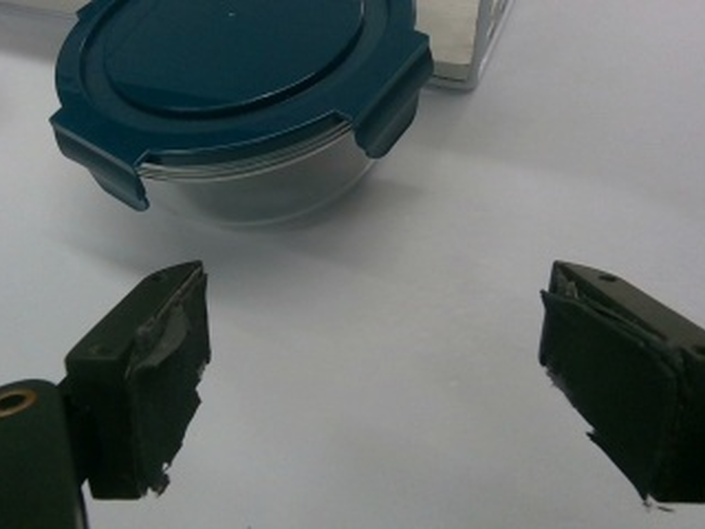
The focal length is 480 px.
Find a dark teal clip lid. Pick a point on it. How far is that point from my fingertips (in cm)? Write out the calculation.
Where the fingertips would meet: at (371, 292), depth ≈ 11.2 cm
Dark teal clip lid: at (203, 82), depth ≈ 17.4 cm
Ahead = object depth − fingertip depth = 17.4 − 11.2 = 6.2 cm
Right of the fingertips ≈ -5.6 cm
Down from the fingertips ≈ -7.3 cm
Distance = √(ahead² + right² + down²) = √(6.2² + (-5.6)² + (-7.3)²) = 11.1 cm
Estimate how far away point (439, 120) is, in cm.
24.4
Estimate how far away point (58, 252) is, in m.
0.23
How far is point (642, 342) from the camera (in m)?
0.07
